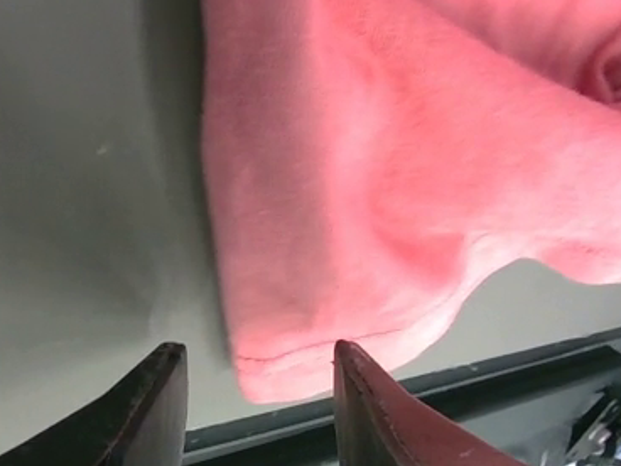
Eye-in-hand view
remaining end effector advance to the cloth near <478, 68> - 1 in
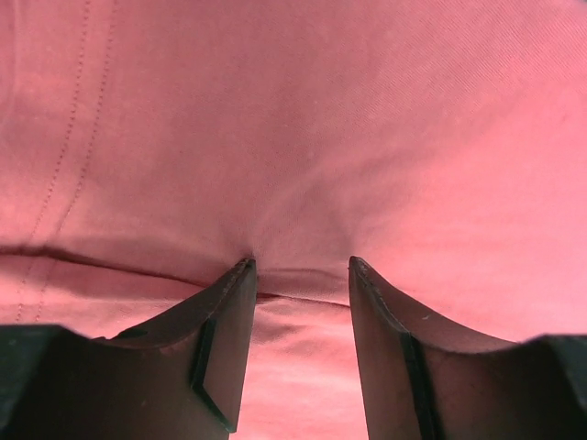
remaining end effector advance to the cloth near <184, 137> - 1 in
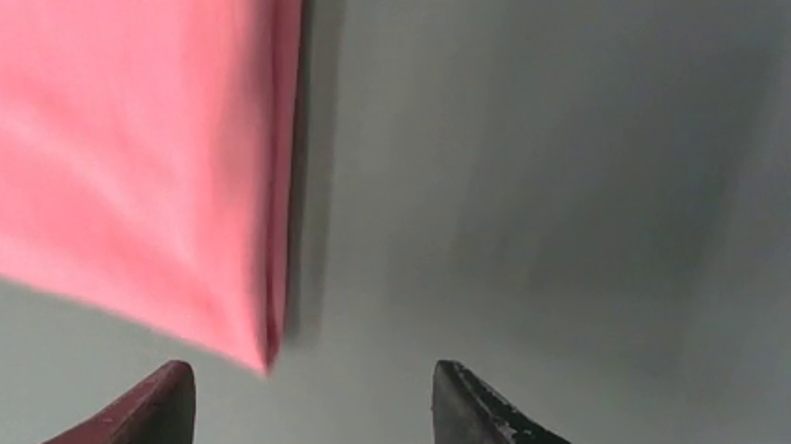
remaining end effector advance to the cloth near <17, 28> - 3 in
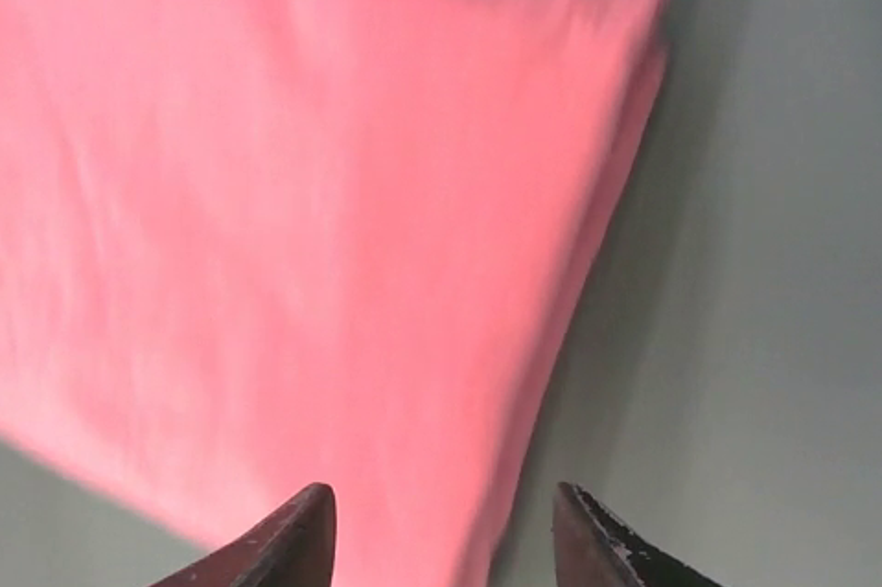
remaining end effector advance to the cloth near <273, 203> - 5 in
